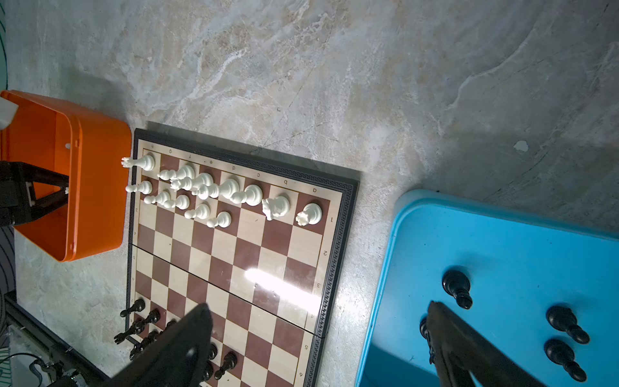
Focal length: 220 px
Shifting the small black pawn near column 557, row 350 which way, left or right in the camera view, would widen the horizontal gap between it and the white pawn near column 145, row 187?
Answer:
right
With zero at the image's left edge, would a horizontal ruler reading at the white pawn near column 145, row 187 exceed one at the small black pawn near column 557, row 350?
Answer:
no
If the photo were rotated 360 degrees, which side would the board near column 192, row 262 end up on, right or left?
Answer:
left
